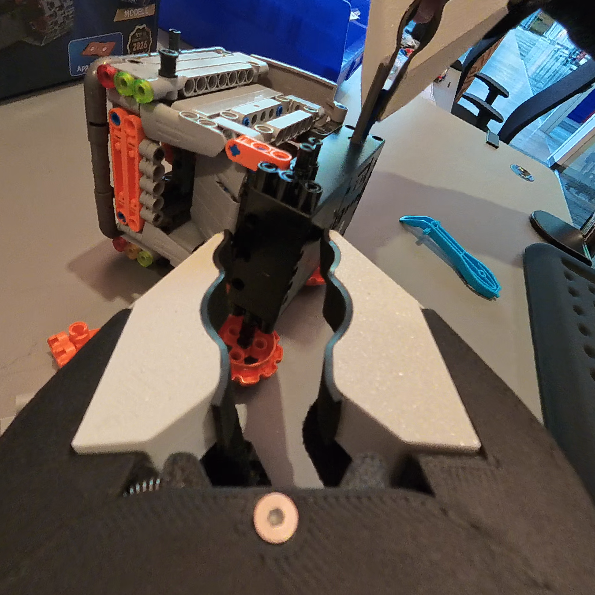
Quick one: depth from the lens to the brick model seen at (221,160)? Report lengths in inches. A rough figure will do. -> 5
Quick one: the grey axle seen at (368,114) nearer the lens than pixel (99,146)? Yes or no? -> No.
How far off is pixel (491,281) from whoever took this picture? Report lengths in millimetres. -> 299
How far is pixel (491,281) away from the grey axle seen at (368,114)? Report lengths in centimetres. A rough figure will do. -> 20
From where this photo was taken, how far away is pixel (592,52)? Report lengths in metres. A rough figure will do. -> 0.26
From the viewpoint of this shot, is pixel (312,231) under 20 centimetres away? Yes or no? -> Yes.
